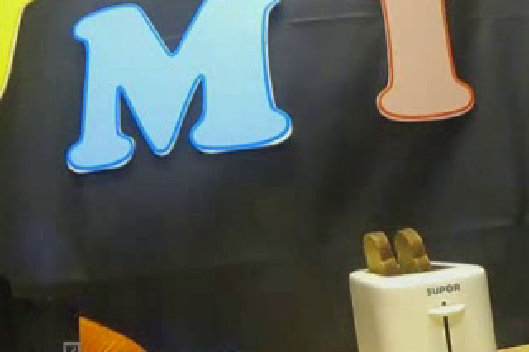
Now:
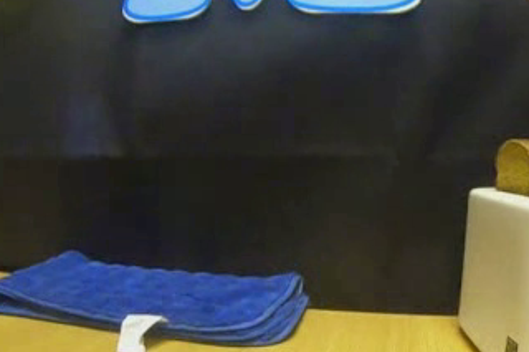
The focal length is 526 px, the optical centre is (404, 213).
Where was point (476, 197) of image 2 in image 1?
[352, 278]
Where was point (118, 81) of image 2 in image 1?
[73, 219]
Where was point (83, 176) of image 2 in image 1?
[59, 295]
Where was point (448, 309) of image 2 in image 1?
out of view
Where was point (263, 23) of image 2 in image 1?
[176, 164]
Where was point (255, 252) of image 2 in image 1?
[203, 340]
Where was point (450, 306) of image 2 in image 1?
out of view
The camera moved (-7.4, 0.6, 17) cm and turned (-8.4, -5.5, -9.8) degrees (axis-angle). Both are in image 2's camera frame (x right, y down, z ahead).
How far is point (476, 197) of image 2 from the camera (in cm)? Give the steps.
In image 1: (352, 278)
Lens distortion: too large to triangulate
Depth ≈ 47.6 cm
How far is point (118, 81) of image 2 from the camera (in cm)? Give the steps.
In image 1: (73, 219)
Lens distortion: too large to triangulate
Depth ≈ 54.7 cm
